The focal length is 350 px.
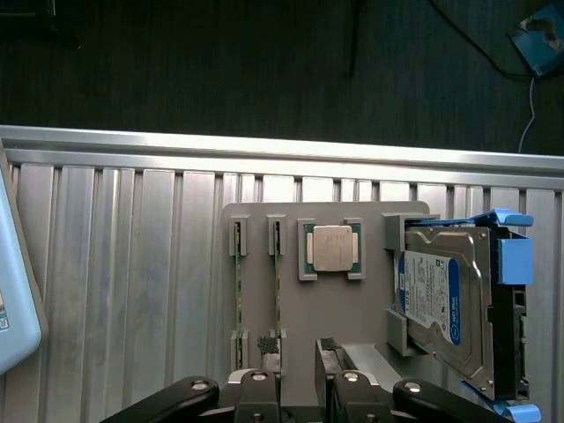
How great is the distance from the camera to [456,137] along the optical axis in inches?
49.98

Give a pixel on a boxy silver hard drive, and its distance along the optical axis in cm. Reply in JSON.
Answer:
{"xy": [441, 300], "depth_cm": 25.2}

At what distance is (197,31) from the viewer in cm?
122.0

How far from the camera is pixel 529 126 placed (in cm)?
129.8

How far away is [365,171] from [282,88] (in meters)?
0.96

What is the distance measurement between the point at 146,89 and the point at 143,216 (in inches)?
39.69

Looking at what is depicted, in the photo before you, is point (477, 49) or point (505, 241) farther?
point (477, 49)

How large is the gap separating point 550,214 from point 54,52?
1455mm

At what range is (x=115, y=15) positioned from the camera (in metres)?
1.21

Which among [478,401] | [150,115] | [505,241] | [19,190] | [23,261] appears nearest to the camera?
[505,241]

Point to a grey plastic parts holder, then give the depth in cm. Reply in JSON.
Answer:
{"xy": [370, 308], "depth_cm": 34.4}

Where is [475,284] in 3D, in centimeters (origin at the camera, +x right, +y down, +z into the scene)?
(12.0, 4.2, 21.3)

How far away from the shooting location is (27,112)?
45.60 inches

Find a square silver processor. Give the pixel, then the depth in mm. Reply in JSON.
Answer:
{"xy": [330, 248], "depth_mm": 330}

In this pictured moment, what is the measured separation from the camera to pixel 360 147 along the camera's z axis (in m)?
0.36

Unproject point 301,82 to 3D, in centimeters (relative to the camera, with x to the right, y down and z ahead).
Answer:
(7.3, -47.5, 123.4)

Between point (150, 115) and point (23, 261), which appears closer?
point (23, 261)

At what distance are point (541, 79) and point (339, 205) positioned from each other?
1.45 m

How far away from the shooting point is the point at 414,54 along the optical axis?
1.28m

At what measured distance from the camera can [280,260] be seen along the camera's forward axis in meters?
0.34
